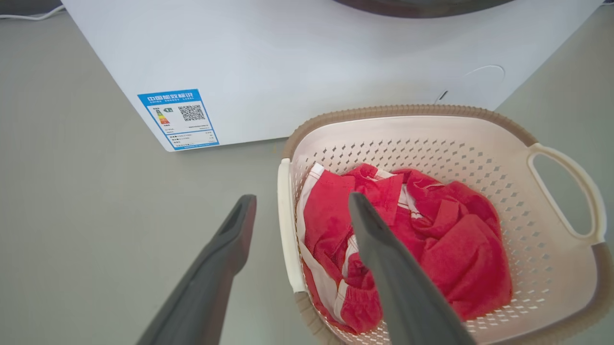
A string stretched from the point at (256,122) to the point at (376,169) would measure 18cm.
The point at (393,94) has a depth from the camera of 34cm.
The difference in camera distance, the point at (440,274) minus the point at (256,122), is -9cm.
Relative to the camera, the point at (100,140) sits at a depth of 32cm.
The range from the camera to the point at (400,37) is 27cm.
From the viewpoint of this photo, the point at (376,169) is 31cm away.
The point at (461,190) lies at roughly 29cm from the camera.
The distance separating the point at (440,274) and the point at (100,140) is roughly 46cm.
